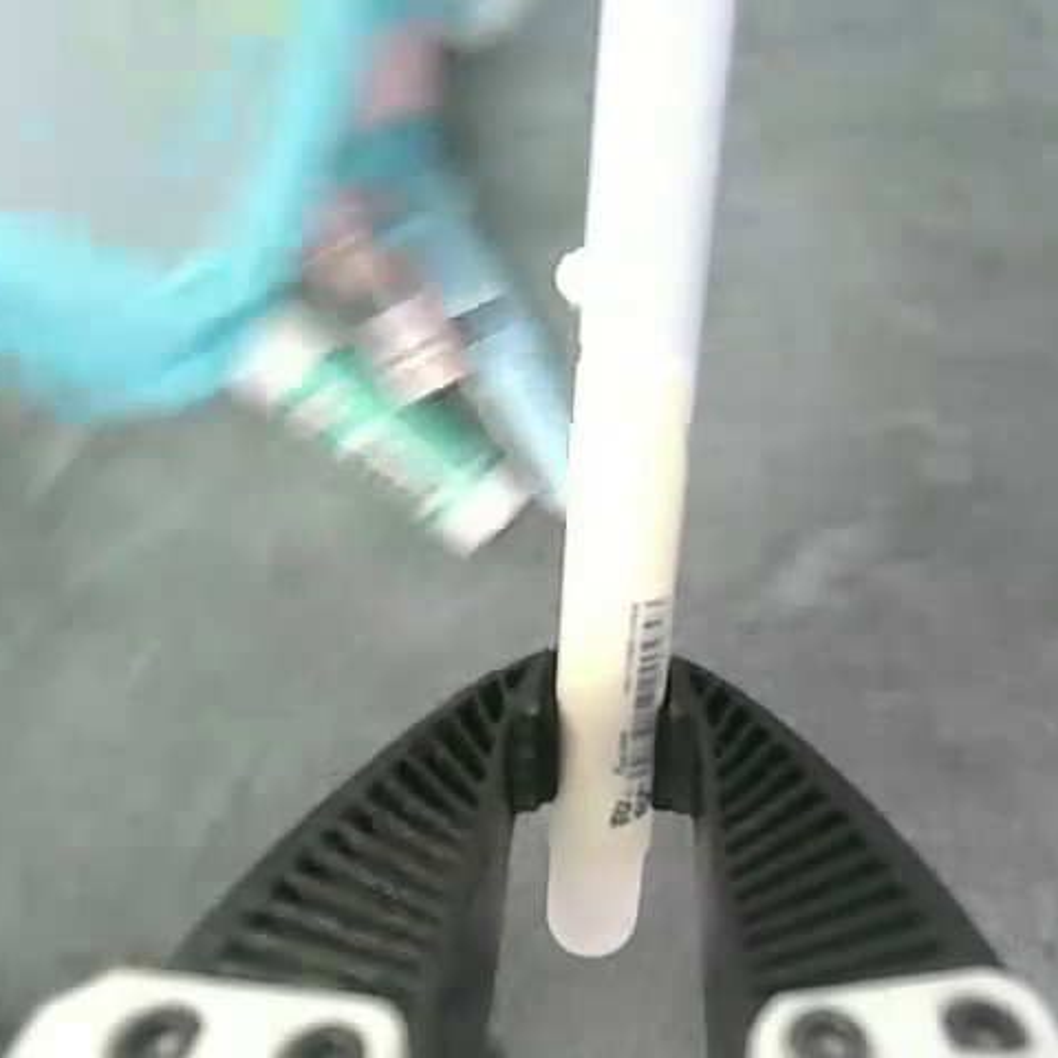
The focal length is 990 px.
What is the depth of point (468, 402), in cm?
26.8
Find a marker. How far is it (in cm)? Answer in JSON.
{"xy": [662, 65], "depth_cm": 9.6}
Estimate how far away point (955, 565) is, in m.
0.286
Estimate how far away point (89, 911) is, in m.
0.258
